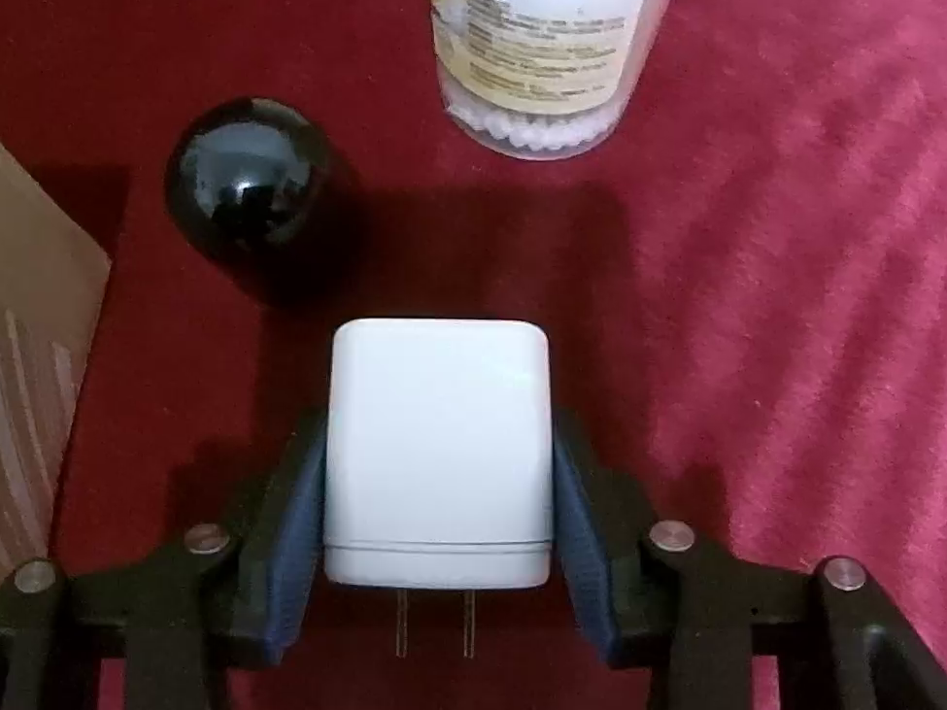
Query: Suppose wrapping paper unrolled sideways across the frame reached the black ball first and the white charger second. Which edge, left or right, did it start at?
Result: left
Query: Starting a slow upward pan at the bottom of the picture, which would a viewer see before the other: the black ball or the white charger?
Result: the white charger
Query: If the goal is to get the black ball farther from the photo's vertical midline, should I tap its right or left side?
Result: right
